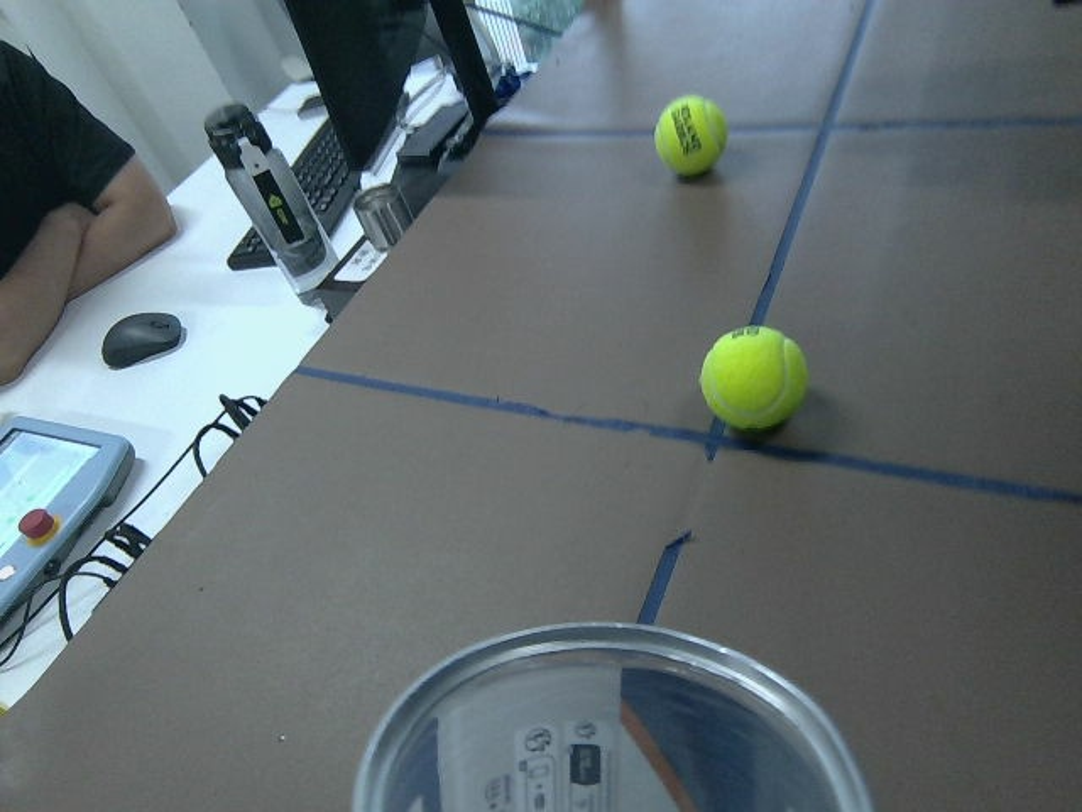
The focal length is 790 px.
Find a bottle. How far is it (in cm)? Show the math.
Location: (264, 185)
Endpoints: (249, 215), (299, 186)
Size in pixels = √((299 − 249)² + (215 − 186)²) = 58 px
True size ≈ 6.5 cm
Depth = focal length × true size / size in pixels = 790 × 6.5 / 58 = 88.5 cm
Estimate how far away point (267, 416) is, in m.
0.696
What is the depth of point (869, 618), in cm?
43.4
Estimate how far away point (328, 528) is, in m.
0.587
